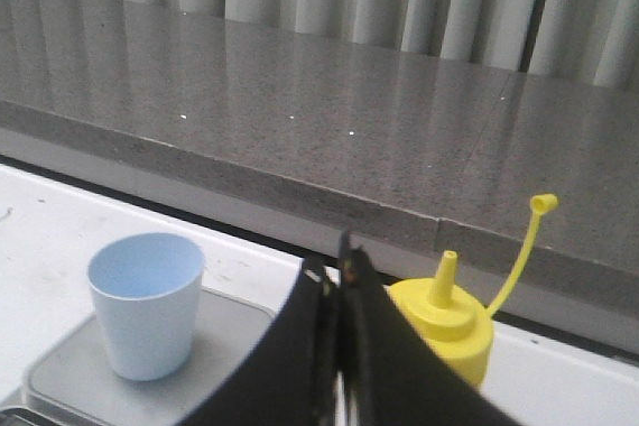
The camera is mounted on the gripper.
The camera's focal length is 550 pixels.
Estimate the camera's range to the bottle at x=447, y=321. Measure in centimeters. Roughly 27.5 cm
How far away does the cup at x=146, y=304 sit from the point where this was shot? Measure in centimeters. Roughly 34.0 cm
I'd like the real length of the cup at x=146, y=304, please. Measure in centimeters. Roughly 9.9 cm
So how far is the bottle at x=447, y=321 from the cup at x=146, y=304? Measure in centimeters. Roughly 18.3 cm
